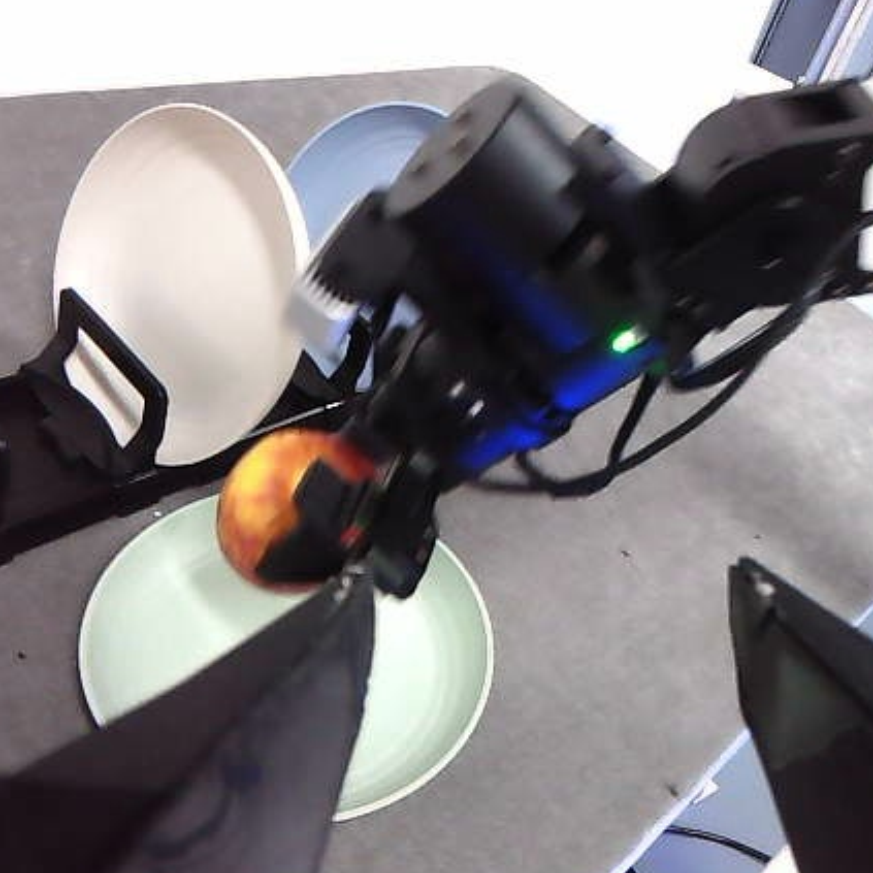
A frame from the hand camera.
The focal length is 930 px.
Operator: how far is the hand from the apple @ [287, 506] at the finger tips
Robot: The fingertips are 213 millimeters from the apple @ [287, 506].
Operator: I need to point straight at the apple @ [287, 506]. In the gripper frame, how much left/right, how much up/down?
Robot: In the gripper's frame, pointing the fingers straight at the apple @ [287, 506] calls for a shift of 92 millimeters left and 76 millimeters down.
